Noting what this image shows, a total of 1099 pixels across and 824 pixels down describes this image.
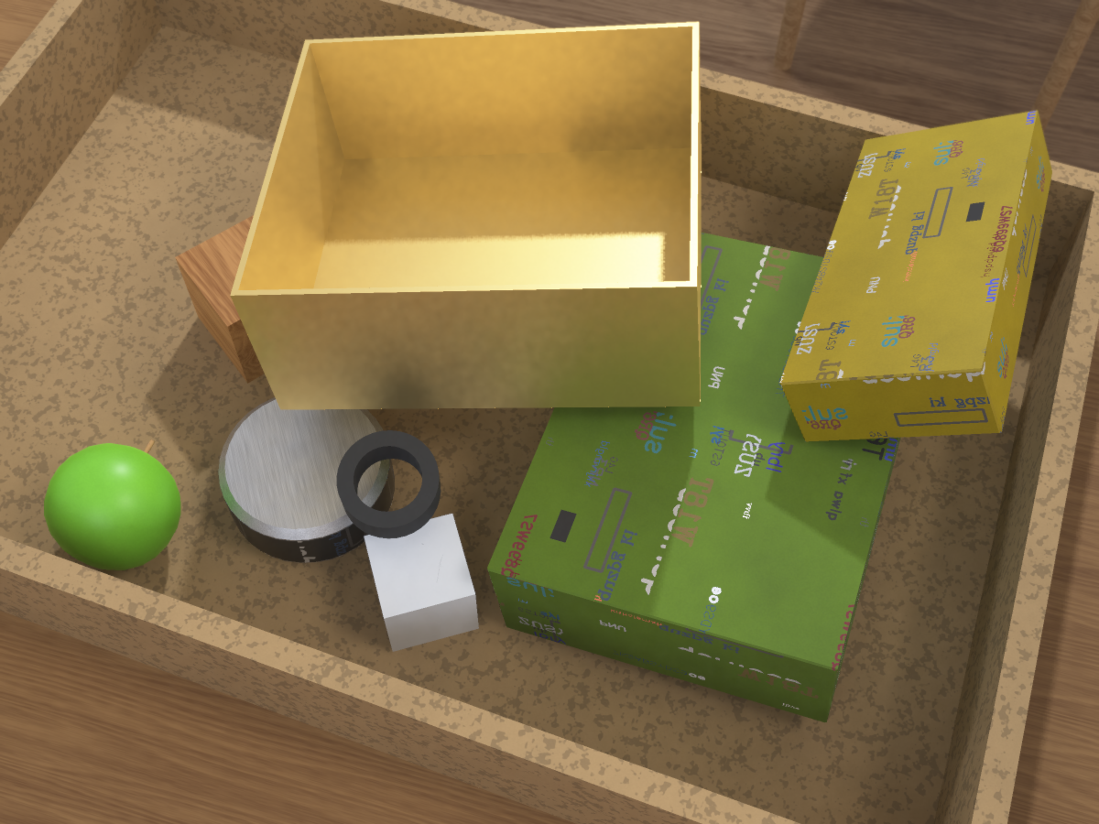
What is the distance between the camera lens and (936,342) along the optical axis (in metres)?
0.563

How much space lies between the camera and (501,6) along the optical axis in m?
2.073

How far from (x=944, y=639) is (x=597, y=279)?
0.246 m

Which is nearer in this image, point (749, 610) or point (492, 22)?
point (749, 610)

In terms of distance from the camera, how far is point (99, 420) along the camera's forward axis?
0.704 m

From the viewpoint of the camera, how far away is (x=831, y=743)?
618mm

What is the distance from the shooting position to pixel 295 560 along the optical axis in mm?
656

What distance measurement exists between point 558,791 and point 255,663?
0.463 ft

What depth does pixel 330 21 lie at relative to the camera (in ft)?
2.610

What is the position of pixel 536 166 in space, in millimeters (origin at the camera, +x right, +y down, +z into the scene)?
(-7, -133, 715)

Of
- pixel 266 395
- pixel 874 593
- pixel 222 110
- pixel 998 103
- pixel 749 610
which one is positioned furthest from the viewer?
pixel 998 103

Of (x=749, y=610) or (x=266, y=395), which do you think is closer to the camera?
(x=749, y=610)

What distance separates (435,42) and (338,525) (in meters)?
0.248

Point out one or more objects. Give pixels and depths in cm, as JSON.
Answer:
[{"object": "bin", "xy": [483, 208], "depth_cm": 69.9}, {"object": "can", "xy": [299, 480], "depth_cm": 64.7}]

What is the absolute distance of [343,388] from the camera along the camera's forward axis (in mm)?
616

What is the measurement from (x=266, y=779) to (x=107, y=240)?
0.336 metres

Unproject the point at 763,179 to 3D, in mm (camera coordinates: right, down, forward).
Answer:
(126, -137, 778)

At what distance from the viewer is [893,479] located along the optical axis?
0.690 m
